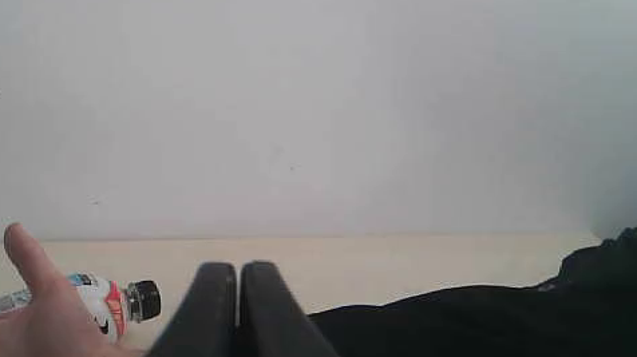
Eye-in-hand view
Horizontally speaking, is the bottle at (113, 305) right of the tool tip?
Nope

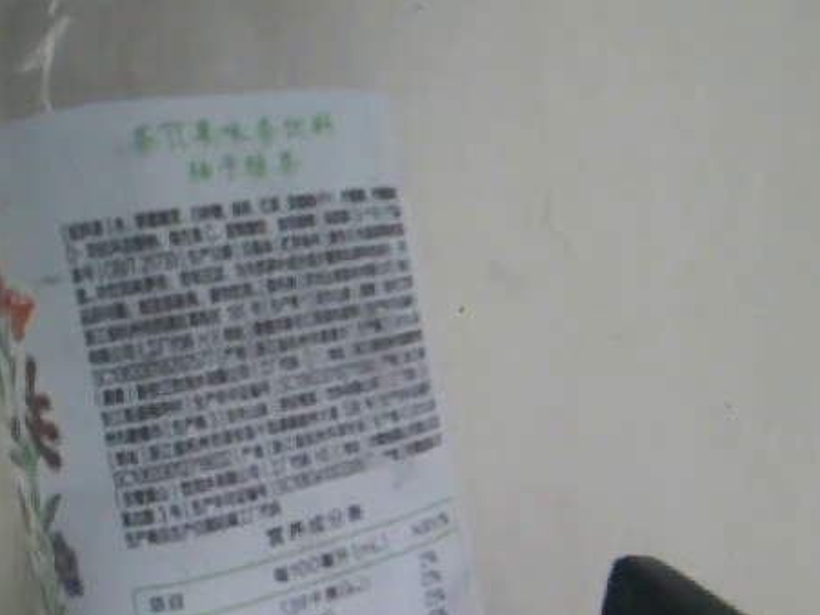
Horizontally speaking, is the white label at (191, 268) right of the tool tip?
Nope

